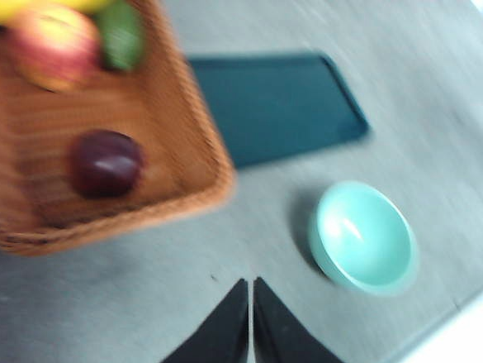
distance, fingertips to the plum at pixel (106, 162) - 221 mm
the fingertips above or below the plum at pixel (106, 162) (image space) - below
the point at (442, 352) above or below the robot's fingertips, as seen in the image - below
